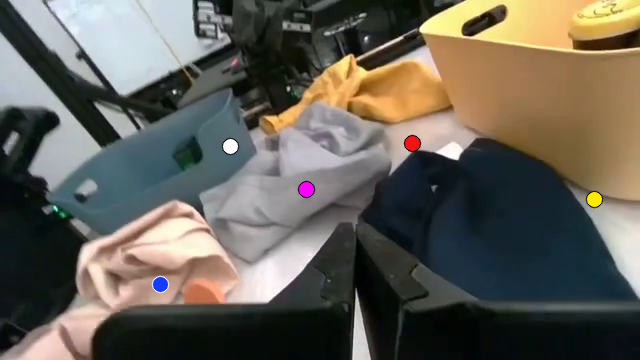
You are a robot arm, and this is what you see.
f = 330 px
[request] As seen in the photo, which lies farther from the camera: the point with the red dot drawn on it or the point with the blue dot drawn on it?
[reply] The point with the red dot drawn on it.
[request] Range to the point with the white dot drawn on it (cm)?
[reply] 43.7cm.
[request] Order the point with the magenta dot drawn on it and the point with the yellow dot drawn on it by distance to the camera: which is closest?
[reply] The point with the yellow dot drawn on it.
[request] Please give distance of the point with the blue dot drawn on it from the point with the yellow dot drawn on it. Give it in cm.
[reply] 39.8cm.
